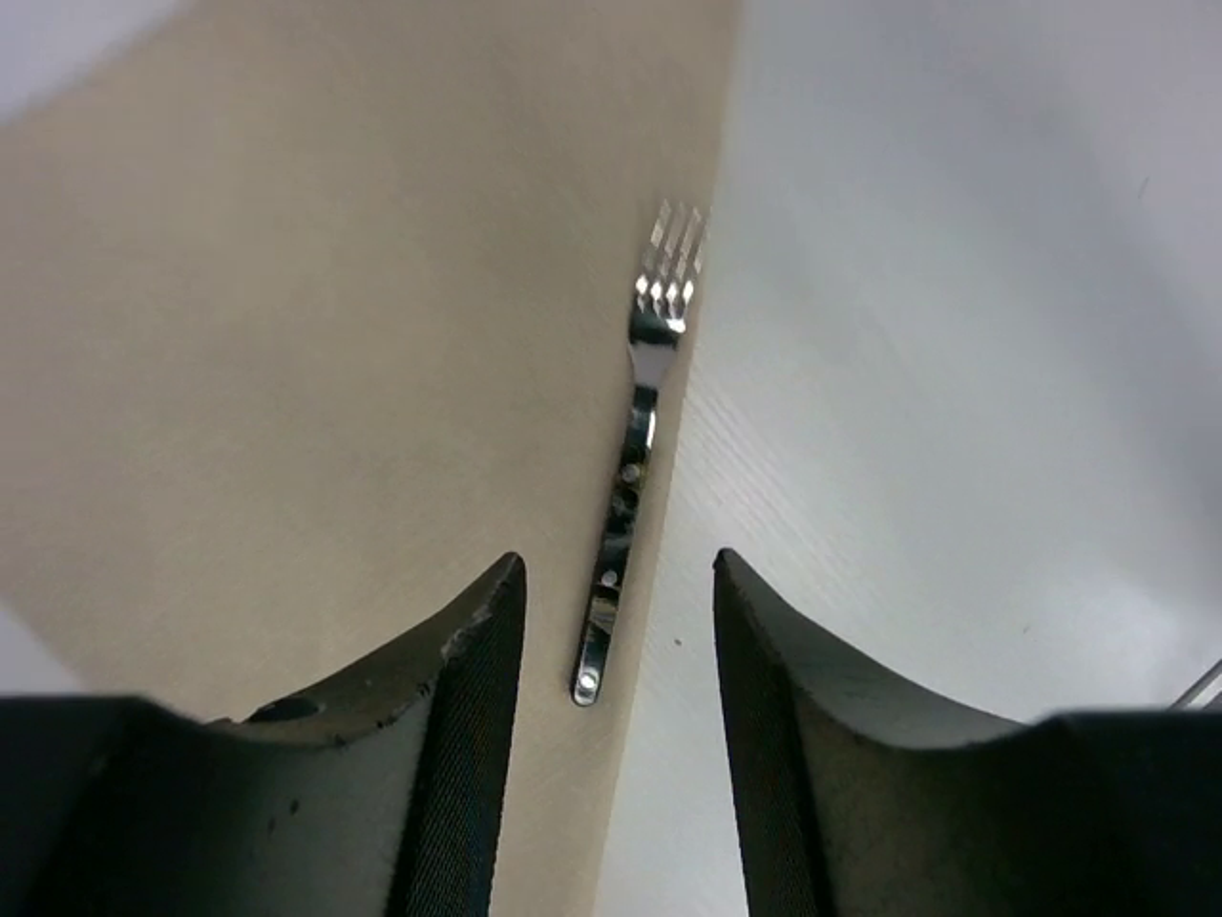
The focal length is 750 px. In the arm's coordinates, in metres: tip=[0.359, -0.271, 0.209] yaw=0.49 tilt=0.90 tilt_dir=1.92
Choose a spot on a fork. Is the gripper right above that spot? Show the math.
Fork: pixel (663, 287)
Spot straight below the gripper: (543, 506)
Gap right in the image ≈ 0.055 m
Gap up in the image ≈ 0.100 m
Image right, in the arm's axes = (cos(yaw), sin(yaw)) = (cos(0.49), sin(0.49)) = (0.882, 0.471)
Image up, in the arm's axes = (-sin(yaw), cos(yaw)) = (-0.471, 0.882)
Move = gap right × image right + gap up × image up = 0.055 × (0.882, 0.471) + 0.100 × (-0.471, 0.882) = (0.001, 0.114) m
Goal = tip + move = (0.359, -0.271) + (0.001, 0.114) = (0.360, -0.157) m
Length of the move = √(0.001² + 0.114²) = 0.114 m
Lined up (within 0.02 m)? 0.114 ≥ 0.02, so no
